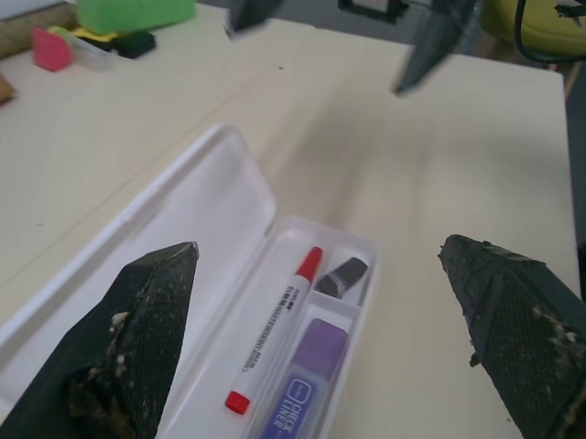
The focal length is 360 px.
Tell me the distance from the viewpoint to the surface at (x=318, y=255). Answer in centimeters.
about 27.7 cm
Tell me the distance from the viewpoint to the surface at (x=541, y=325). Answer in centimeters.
about 6.4 cm
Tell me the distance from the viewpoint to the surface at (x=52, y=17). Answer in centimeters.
about 59.1 cm
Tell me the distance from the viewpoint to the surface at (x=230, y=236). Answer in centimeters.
about 25.8 cm
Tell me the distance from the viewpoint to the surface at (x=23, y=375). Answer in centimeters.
about 15.2 cm
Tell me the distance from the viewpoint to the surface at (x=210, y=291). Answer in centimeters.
about 24.2 cm
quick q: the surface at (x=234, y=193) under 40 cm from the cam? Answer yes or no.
yes
